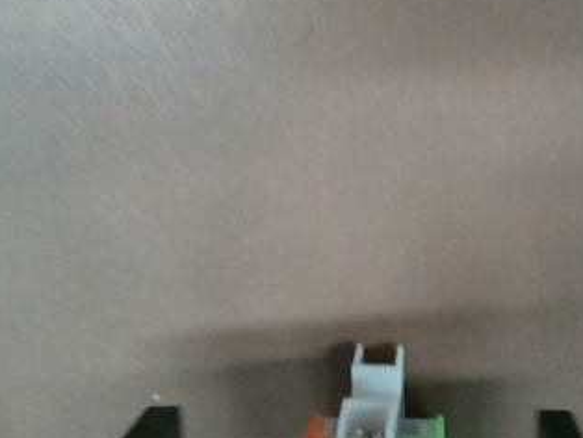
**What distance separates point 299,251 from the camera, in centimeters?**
The camera is 15.8 centimeters from point 299,251.

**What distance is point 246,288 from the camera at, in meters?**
It's 0.163 meters away.

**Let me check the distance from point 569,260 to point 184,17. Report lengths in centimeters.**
9.4 centimeters or so.

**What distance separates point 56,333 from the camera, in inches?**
I'd estimate 6.9 inches.

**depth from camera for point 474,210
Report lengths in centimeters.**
Depth: 14.9 centimeters.

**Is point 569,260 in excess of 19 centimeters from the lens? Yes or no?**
no

